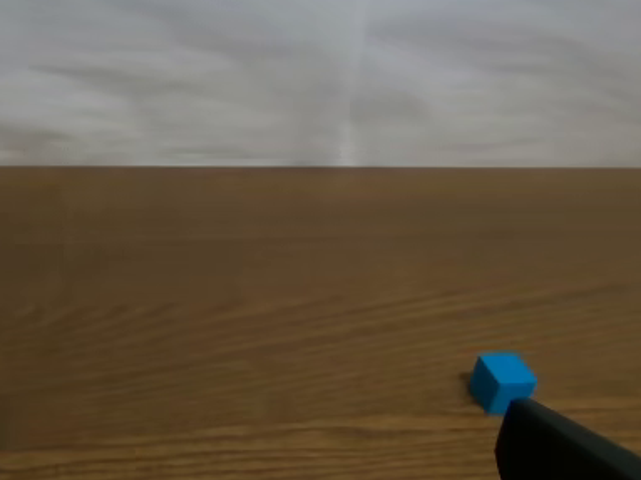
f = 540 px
### what is distance of the surface at (576, 266) to the camera
The surface at (576, 266) sits about 55.1 centimeters away.

### So how far away from us is the surface at (282, 243) in this picture?
50.6 centimeters from the camera.

### Along the viewing direction, how far away is the surface at (549, 358)?
42.1 centimeters.

### What is the Euclidean distance between the surface at (599, 335) and the surface at (576, 266)?
approx 10.8 centimeters

